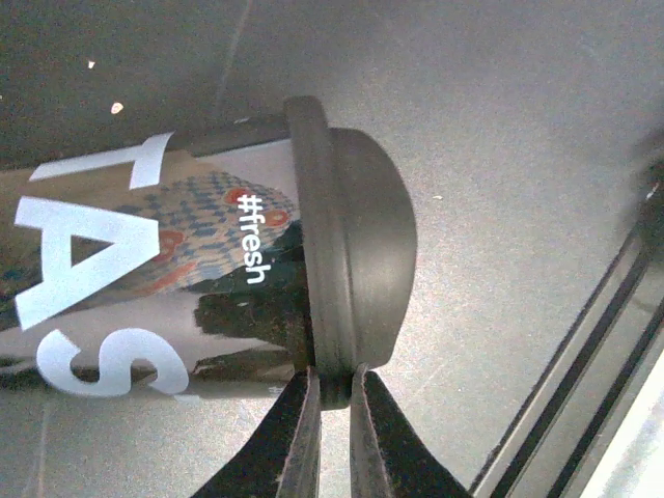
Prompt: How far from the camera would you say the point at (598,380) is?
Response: roughly 21.5 cm

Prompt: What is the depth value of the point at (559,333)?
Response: roughly 20.9 cm

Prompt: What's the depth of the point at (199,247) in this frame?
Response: roughly 8.3 cm

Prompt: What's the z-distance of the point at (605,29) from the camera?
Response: roughly 21.5 cm

